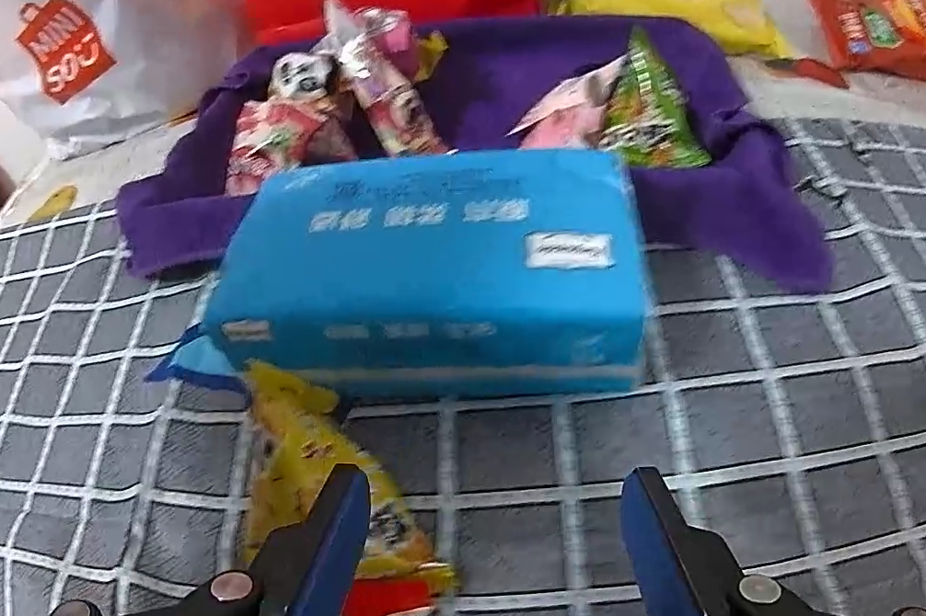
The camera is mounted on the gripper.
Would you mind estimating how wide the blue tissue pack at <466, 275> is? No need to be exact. Around 0.09 metres, I'd say.
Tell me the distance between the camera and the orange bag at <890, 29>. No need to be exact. The camera is 0.35 metres from the orange bag at <890, 29>.
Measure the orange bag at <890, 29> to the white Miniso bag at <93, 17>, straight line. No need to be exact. Roughly 0.66 metres in a straight line.
